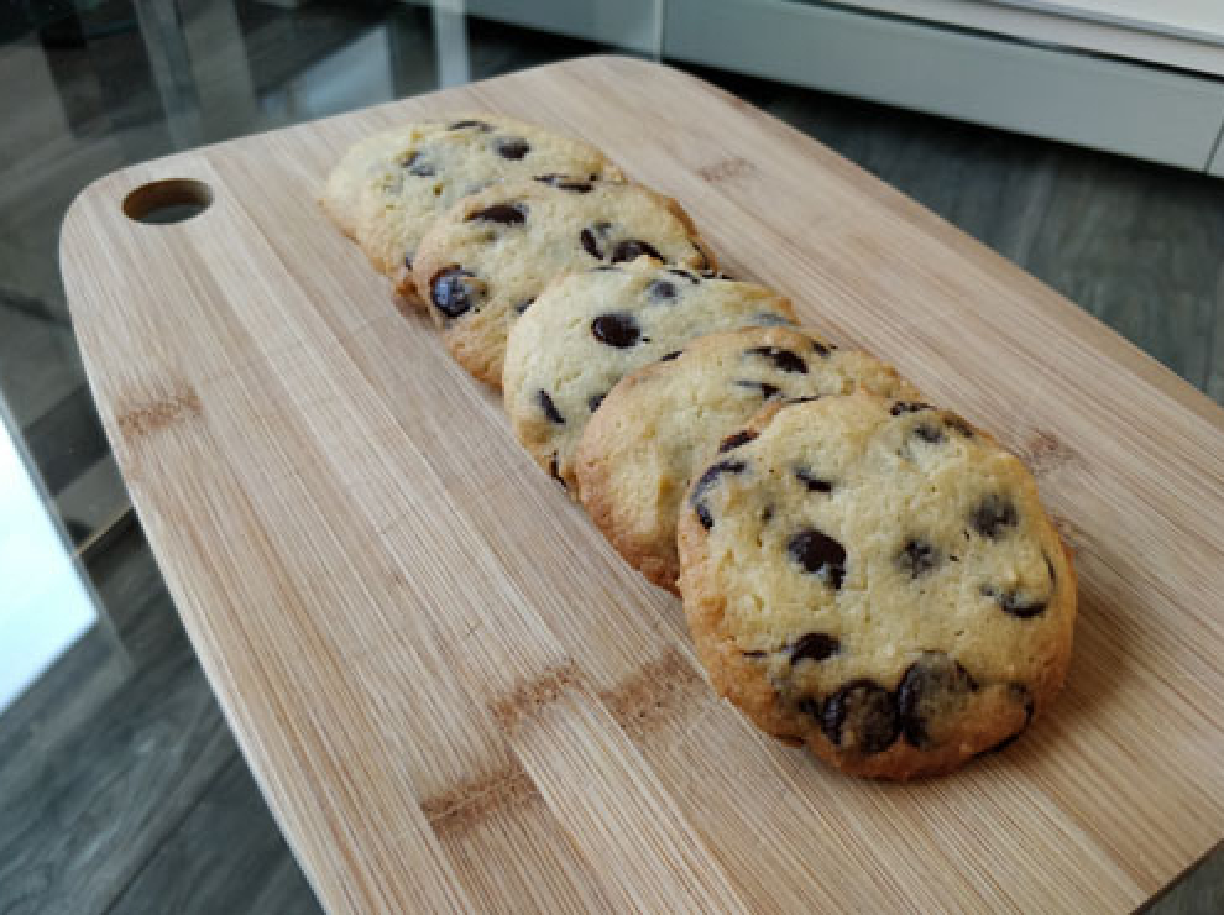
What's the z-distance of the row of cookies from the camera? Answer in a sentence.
It's roughly 0.316 m from the lens.

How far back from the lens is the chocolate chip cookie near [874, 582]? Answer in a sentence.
It's 0.303 m away.

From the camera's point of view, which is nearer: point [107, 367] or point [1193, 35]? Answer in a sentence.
Point [107, 367] is in front.

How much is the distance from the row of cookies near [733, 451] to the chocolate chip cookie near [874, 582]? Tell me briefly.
Looks like 0.038 m.

